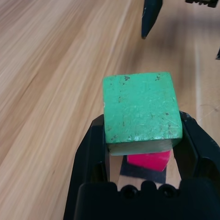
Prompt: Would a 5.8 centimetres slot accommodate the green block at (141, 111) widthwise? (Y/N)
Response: Y

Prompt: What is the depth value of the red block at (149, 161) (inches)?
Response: Roughly 7.1 inches from the viewpoint.

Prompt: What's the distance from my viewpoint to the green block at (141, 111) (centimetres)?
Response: Around 9.5 centimetres.

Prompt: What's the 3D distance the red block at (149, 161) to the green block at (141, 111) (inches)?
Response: roughly 4.0 inches

